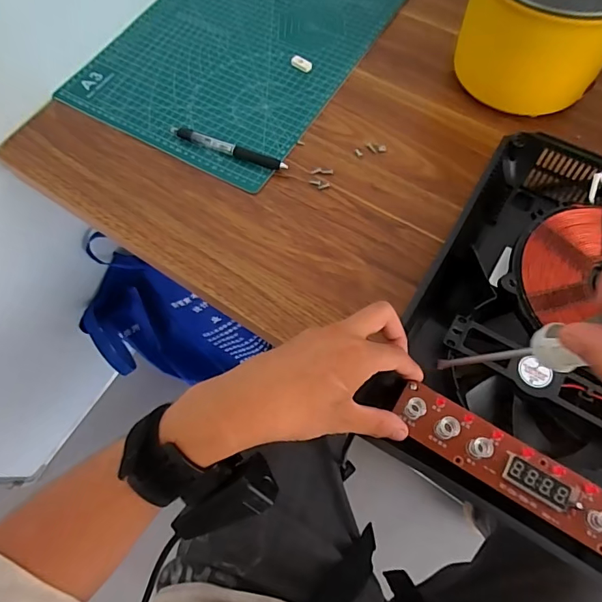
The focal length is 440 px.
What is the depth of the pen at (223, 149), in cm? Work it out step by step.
Opposite edges: (172, 129), (286, 169)
Physical size parallel to the image plane ≈ 13.5 cm
Apparent size = √((286 − 172)² + (169 − 129)²) = 121 px
Depth = focal length × physical size ÷ apparent size = 440 × 13.5 ÷ 121 = 49.1 cm
